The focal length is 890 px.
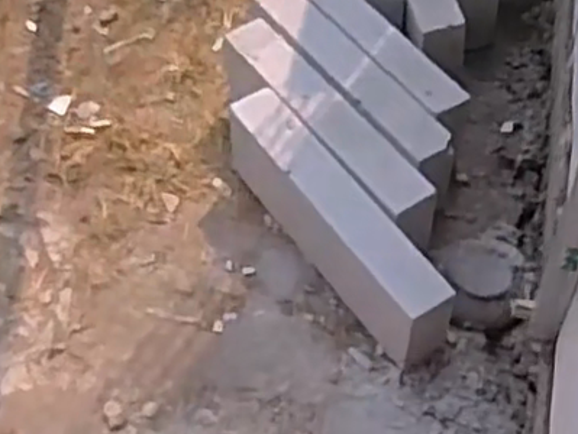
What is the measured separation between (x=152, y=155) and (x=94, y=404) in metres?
0.596

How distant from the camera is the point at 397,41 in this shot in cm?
184.2

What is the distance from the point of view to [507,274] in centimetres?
166.6

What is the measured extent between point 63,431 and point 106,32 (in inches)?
41.01

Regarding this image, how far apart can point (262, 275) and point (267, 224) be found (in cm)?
12.1

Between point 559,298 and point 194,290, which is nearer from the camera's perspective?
point 559,298

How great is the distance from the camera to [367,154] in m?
1.698

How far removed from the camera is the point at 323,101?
1778 millimetres

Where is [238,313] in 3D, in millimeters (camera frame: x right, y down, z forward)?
(-96, 184, 1696)

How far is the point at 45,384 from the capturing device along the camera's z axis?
63.91 inches

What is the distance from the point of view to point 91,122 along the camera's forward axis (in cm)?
203.5

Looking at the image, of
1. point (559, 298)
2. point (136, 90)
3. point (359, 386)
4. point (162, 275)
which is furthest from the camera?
point (136, 90)

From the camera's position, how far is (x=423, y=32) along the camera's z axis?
6.186ft

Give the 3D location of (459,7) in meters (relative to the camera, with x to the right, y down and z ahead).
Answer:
(0.362, -0.439, 1.912)

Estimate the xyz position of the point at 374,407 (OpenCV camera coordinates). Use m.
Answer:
(0.148, 0.331, 1.524)

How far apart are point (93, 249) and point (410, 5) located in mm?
831

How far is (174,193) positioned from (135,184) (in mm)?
90

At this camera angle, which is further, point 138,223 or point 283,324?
point 138,223

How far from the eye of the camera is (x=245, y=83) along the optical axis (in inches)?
78.96

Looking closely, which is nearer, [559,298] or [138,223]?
[559,298]

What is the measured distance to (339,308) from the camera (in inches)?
66.50

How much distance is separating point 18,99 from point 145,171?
15.06 inches

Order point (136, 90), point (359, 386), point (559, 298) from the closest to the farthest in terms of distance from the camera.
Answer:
point (559, 298), point (359, 386), point (136, 90)
